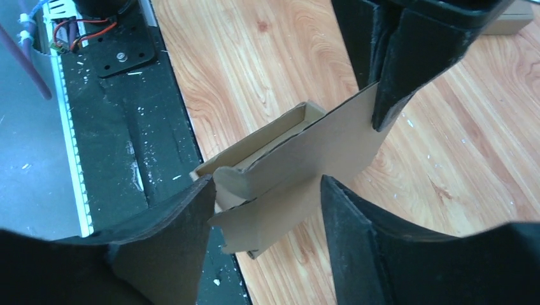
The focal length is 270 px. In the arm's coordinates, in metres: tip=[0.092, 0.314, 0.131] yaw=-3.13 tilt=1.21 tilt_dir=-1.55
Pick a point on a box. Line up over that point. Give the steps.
Box: pixel (516, 17)
Where the gripper would land: (266, 209)
Offset right in the image: about 0.261 m
Offset up in the image: about 0.192 m
Image right, in the arm's axes = (cos(yaw), sin(yaw)) = (cos(-3.13), sin(-3.13)) = (-1.000, -0.012)
Image up, in the arm's axes = (-sin(yaw), cos(yaw)) = (0.012, -1.000)
Move = offset right * image right + offset up * image up = 0.261 * (-1.000, -0.012) + 0.192 * (0.012, -1.000) = (-0.259, -0.195) m
New position = tip + move = (0.092, 0.314) + (-0.259, -0.195) = (-0.167, 0.119) m
Distance to move = sqrt((-0.259)^2 + (-0.195)^2) = 0.324 m
Lined up before moving (within 0.02 m)? 0.324 >= 0.02, so no
